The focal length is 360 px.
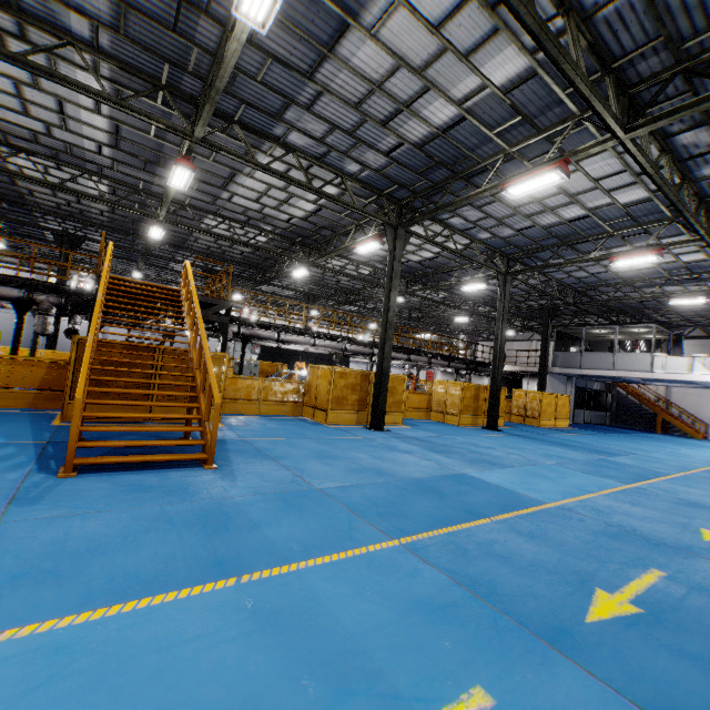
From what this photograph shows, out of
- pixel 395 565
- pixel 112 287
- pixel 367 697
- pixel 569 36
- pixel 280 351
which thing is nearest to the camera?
pixel 367 697

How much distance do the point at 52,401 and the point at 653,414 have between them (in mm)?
40640

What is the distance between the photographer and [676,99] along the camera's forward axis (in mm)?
8133

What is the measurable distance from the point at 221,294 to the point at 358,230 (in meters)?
7.57

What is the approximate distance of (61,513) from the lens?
4.27m

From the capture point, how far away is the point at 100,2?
24.4 feet

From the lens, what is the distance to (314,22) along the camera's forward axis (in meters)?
7.36

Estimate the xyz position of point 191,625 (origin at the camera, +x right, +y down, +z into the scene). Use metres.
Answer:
(-1.26, 2.07, 2.72)

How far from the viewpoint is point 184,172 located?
36.3 feet

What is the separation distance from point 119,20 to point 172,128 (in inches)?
85.5

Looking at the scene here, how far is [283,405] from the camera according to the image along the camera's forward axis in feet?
48.9

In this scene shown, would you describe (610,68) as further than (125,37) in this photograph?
No

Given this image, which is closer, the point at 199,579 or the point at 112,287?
the point at 199,579

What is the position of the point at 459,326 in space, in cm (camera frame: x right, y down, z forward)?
(1263, -341, 4278)

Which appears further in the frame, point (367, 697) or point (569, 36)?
point (569, 36)

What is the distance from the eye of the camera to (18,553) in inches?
133

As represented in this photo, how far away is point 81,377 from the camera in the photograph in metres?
5.88

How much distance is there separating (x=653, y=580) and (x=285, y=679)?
4480mm

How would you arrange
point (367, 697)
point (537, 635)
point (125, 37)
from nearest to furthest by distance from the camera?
1. point (367, 697)
2. point (537, 635)
3. point (125, 37)

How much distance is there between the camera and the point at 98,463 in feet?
18.8

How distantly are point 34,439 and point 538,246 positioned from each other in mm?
19686

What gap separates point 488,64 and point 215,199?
1217cm

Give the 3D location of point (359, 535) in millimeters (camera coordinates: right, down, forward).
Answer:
(64, 2319, 4566)
